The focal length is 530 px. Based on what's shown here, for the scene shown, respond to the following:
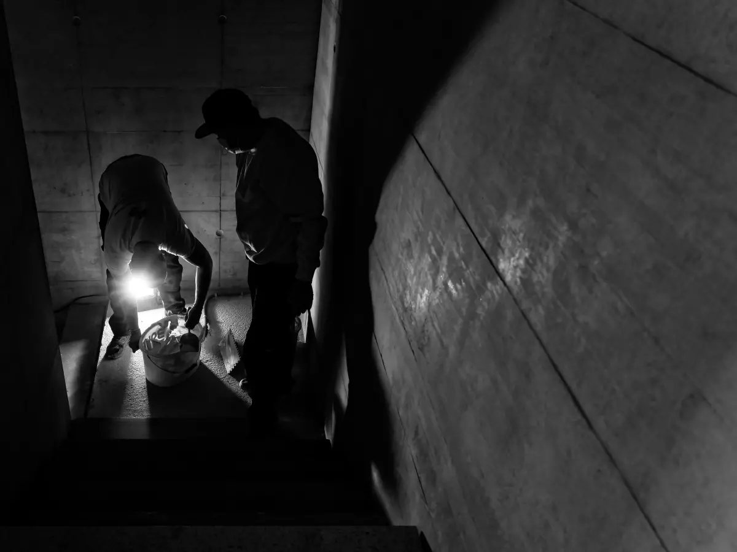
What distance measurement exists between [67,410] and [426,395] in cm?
249

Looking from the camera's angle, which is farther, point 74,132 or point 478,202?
point 74,132

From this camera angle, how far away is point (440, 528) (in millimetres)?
1558

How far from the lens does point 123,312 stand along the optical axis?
4285 millimetres

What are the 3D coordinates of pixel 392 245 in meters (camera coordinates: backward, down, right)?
(-2.10, -0.12, 0.09)

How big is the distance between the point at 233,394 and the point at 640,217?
390cm

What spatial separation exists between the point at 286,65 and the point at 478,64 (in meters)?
3.05

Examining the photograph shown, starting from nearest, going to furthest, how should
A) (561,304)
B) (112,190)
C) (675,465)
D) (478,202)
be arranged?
(675,465)
(561,304)
(478,202)
(112,190)

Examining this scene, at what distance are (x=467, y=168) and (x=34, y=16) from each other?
3.55 metres

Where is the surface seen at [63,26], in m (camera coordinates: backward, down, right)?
(-3.57, -1.69, -2.07)

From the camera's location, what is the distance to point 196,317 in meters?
4.45

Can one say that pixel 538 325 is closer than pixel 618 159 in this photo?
No

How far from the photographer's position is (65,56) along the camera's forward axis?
146 inches

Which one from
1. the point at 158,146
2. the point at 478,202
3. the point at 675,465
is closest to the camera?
the point at 675,465

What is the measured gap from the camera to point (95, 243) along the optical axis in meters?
4.61

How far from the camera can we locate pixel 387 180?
2154 mm

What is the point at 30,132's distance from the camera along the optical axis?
396 centimetres

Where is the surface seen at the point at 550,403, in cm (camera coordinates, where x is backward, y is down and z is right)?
(-101, 24, 35)

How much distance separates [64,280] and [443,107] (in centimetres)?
442

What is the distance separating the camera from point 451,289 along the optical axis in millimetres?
1475

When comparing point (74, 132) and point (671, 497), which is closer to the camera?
point (671, 497)

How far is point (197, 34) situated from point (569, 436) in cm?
386

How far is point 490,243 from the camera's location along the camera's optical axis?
1.25 m
